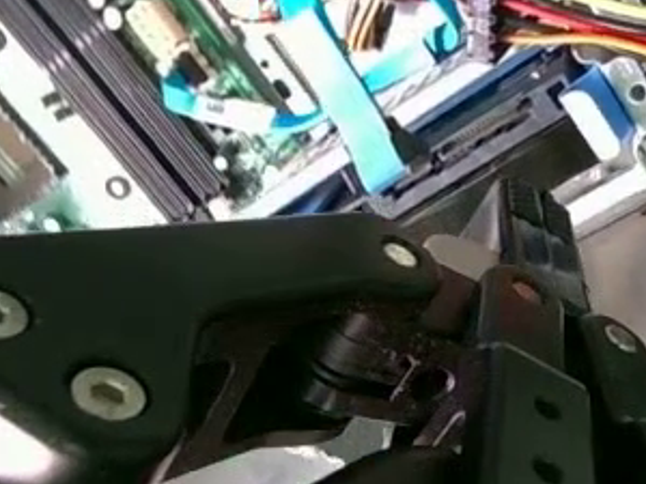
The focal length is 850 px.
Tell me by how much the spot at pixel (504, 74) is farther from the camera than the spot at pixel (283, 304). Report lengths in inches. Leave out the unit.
3
